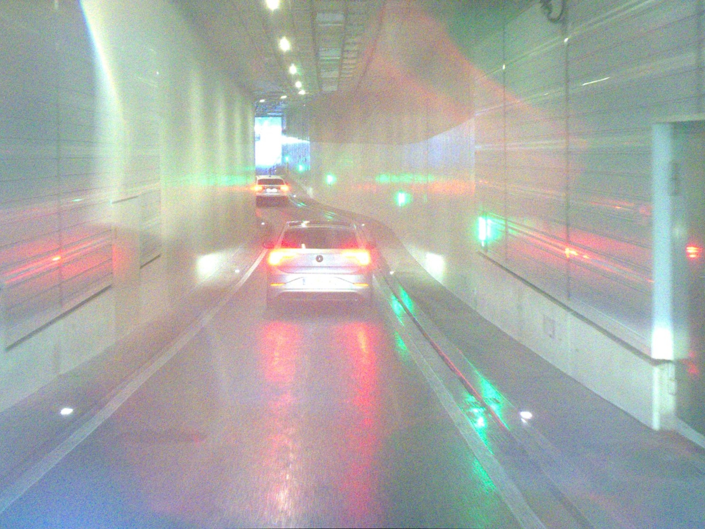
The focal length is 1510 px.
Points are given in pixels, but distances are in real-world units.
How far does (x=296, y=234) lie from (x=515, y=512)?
591 inches

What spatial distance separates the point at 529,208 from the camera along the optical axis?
59.4 feet

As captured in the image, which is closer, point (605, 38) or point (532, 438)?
point (532, 438)

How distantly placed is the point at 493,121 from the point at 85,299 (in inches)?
355

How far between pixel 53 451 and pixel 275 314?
42.1 feet

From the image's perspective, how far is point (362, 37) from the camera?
27.3m

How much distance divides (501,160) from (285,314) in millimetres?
4269

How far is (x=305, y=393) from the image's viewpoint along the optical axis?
2294 centimetres

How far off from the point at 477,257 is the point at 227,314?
441 centimetres

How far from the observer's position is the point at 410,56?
33495mm

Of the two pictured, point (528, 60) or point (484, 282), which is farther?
point (484, 282)

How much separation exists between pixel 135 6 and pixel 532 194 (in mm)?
5658

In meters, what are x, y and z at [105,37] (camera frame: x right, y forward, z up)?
(-2.71, 16.56, 2.48)

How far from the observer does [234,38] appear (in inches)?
1151

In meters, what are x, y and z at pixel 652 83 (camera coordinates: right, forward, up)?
(2.15, 10.82, 1.29)

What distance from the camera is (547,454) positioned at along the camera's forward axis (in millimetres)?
10226

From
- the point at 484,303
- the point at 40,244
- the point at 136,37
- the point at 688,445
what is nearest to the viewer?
the point at 688,445

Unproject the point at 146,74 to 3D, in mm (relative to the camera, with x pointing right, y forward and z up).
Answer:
(-2752, 20163, 2527)

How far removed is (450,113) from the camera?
102ft

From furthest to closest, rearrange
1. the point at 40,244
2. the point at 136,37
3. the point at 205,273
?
the point at 205,273 → the point at 136,37 → the point at 40,244

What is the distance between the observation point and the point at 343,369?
75.3 ft

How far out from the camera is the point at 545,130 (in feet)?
54.7
